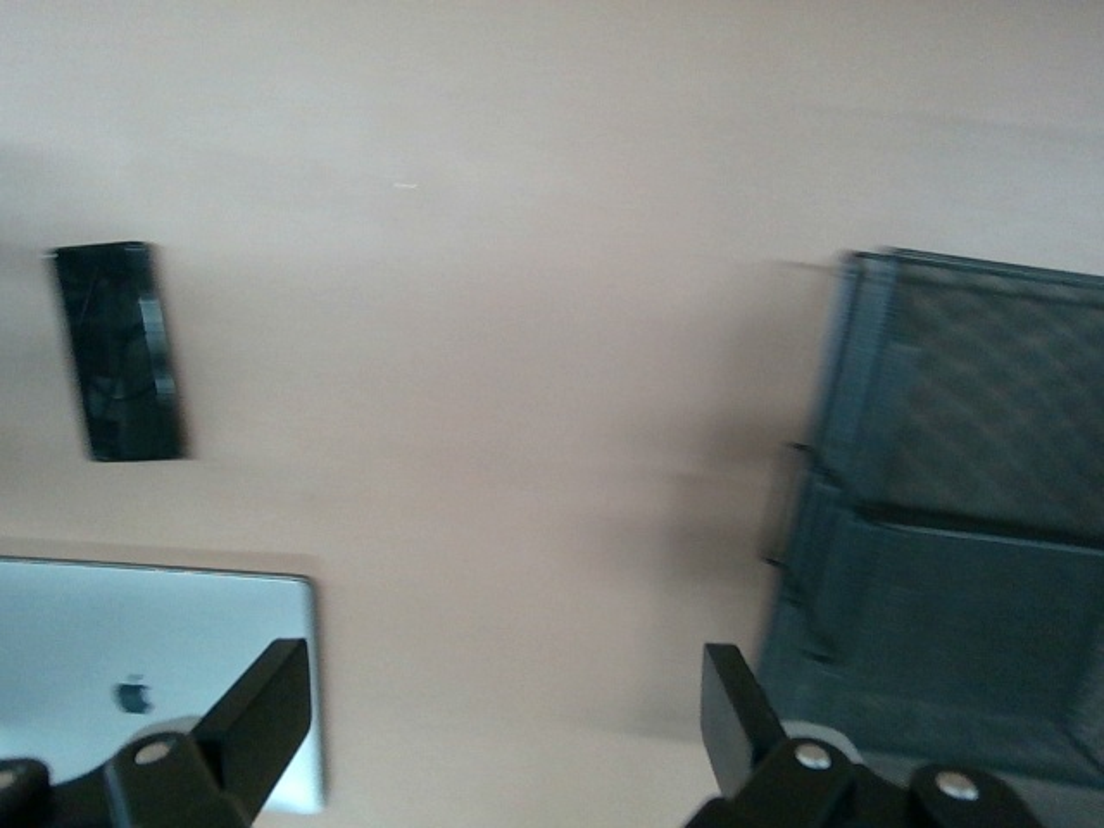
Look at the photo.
In the picture, does the path from the phone to the laptop go down or up? Answer in JSON.
=> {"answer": "down"}
answer left or right: which way must the laptop move to be horizontally centred in the image? Answer in JSON.
=> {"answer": "right"}
Please say which way the phone must be moved horizontally for it to be centred in this photo. Answer in JSON.
=> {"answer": "right"}
